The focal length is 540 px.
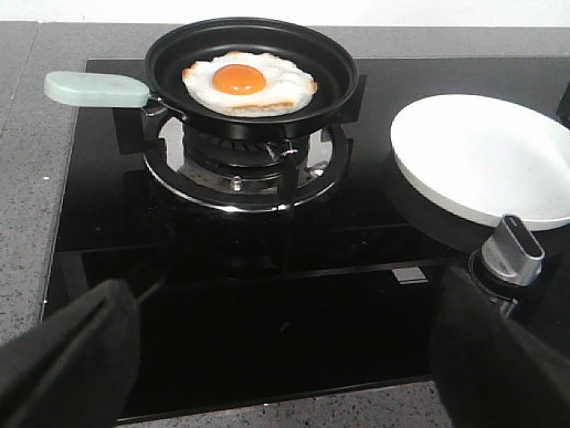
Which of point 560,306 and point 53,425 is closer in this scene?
point 53,425

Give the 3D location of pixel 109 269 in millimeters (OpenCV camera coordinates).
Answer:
(-118, 37, 370)

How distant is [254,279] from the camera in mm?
372

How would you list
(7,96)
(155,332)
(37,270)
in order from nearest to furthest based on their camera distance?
(155,332)
(37,270)
(7,96)

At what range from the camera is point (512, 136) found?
0.521m

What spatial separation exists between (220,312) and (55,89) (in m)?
0.166

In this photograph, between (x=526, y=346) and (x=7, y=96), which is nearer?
(x=526, y=346)

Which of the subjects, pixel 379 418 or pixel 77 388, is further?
pixel 379 418

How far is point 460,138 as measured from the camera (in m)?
0.513

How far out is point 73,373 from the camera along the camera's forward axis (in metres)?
0.084

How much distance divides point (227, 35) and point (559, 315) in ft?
1.131

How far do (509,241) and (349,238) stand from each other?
0.112 meters

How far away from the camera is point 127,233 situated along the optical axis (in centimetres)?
39.5

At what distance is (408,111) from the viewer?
1.668 feet

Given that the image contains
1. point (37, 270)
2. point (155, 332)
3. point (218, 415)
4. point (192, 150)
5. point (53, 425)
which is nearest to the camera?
point (53, 425)

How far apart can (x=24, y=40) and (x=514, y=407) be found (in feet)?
2.127

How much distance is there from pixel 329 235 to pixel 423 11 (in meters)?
0.455

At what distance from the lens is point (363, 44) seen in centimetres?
67.4

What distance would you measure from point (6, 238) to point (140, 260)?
0.097 metres

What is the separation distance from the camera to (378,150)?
0.495m

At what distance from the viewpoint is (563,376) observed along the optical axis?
78 millimetres

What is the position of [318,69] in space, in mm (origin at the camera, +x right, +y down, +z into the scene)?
(29, -124, 461)

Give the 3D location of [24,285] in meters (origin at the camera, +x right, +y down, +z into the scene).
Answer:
(-0.168, 0.046, 0.359)
